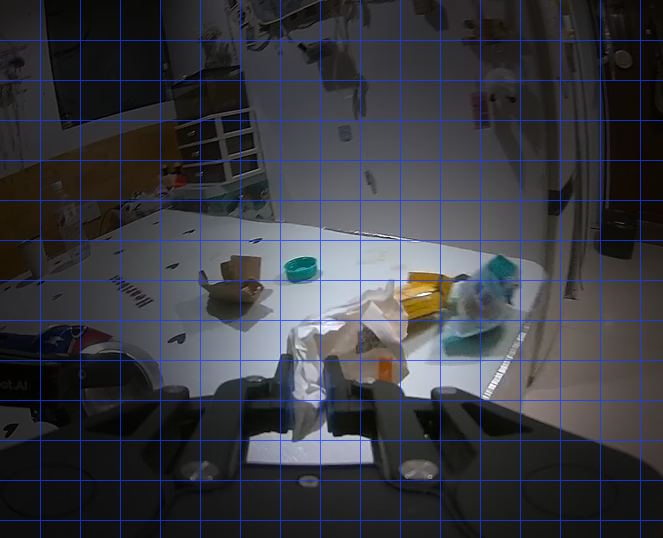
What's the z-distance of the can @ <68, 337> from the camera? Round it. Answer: The depth is 20 cm.
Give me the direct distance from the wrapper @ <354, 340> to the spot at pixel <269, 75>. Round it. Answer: approx 145 cm
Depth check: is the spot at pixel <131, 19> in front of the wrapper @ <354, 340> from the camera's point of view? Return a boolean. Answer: False
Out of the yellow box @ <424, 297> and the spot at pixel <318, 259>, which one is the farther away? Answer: The spot at pixel <318, 259> is more distant.
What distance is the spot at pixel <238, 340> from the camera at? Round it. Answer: I'd say 42 cm.
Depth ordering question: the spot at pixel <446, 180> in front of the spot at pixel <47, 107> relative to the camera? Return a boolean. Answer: True
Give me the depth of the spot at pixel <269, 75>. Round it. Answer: Approximately 133 cm.
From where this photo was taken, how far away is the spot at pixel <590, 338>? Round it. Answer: Its depth is about 130 cm.
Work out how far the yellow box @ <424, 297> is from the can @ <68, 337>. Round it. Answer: Roughly 32 cm in a straight line.
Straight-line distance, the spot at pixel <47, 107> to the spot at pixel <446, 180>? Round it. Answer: Roughly 172 cm.
